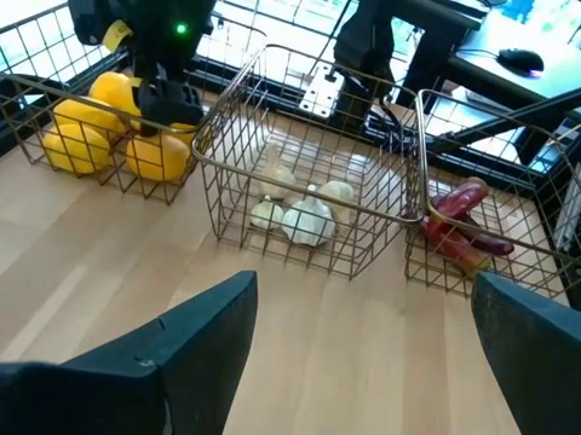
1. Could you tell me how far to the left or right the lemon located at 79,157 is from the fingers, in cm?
28.2 centimeters left, approximately.
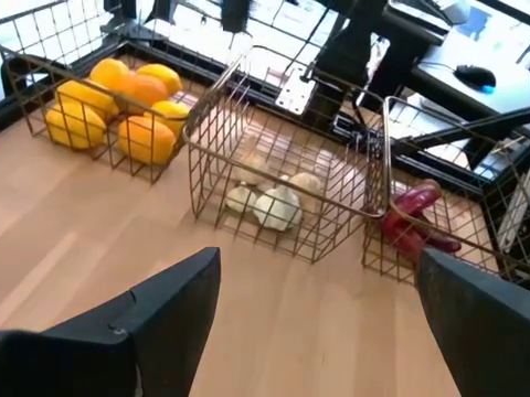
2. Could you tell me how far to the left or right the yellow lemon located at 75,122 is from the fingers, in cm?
26.1 centimeters left, approximately.
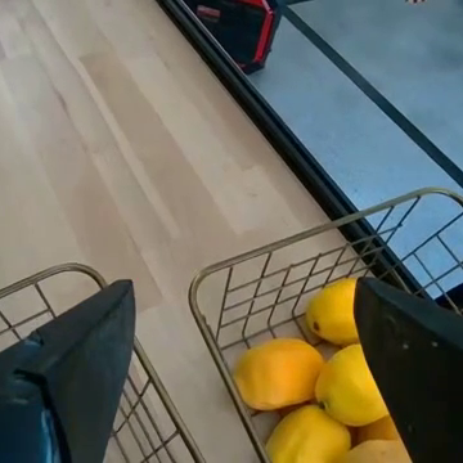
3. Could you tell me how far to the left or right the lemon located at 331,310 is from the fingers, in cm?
9.5 centimeters right, approximately.
